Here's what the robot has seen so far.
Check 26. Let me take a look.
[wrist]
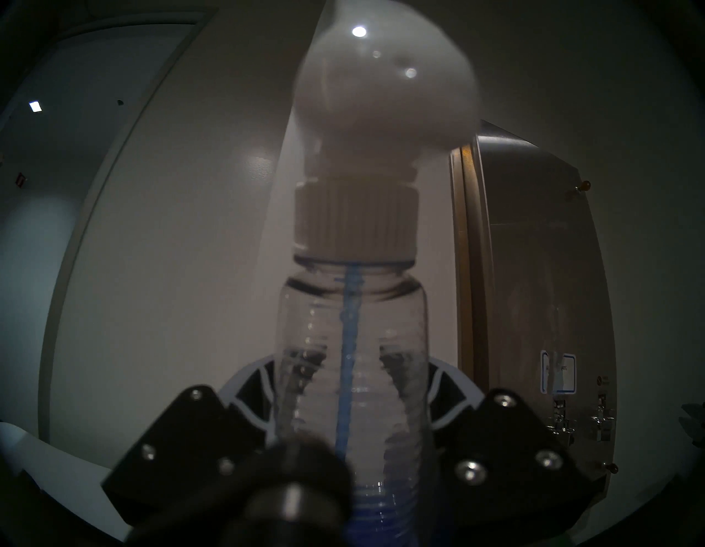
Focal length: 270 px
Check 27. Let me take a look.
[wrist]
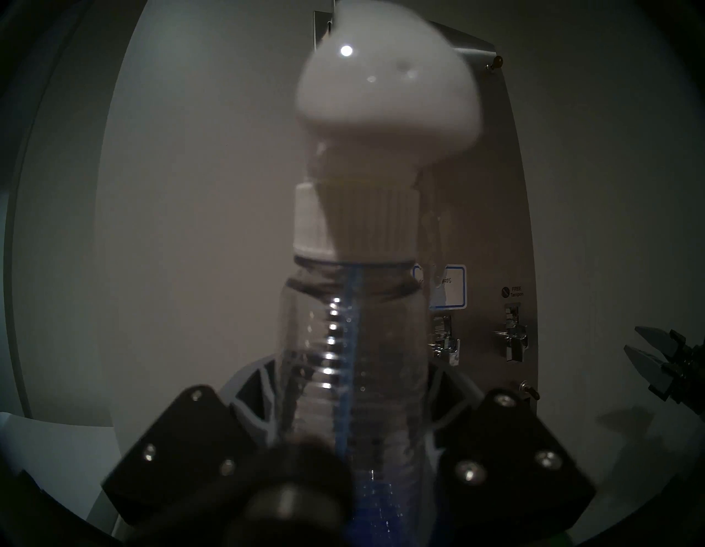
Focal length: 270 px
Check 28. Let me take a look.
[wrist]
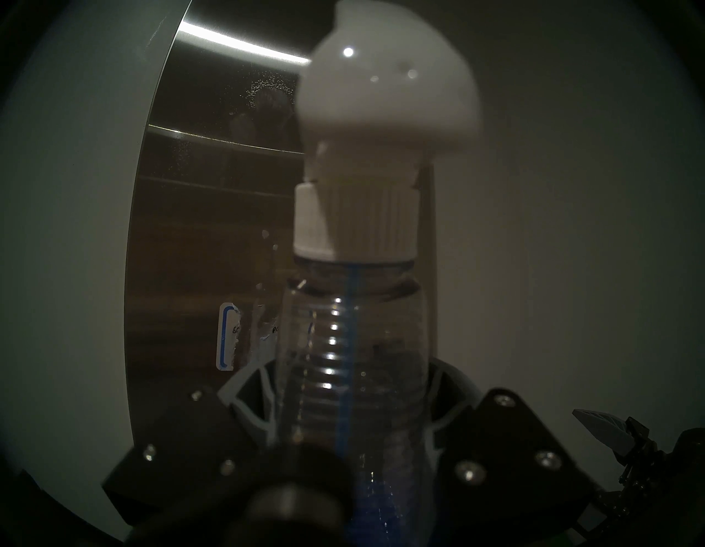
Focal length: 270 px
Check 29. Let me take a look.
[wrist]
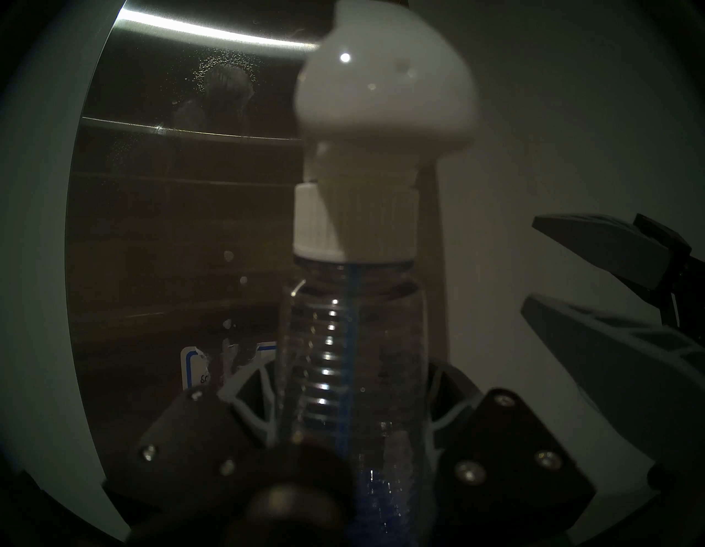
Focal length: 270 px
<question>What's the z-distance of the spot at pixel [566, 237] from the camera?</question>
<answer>12.7 centimeters.</answer>
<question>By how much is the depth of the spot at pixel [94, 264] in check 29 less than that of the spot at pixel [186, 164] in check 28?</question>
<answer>6.7 centimeters.</answer>
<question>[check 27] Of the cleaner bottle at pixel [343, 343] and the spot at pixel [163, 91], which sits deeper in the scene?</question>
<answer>The spot at pixel [163, 91].</answer>
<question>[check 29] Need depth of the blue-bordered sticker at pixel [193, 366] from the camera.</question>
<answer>17.4 centimeters.</answer>
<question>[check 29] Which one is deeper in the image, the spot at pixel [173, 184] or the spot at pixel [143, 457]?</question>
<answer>The spot at pixel [173, 184].</answer>
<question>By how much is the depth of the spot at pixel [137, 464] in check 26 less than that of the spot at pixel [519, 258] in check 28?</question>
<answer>41.1 centimeters.</answer>
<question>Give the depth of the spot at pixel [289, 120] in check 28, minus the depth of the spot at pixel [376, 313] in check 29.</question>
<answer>17.6 centimeters.</answer>
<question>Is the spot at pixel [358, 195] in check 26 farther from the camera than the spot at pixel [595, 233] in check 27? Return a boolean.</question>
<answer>False</answer>
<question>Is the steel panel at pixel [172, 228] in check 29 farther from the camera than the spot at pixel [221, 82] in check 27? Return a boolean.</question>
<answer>False</answer>
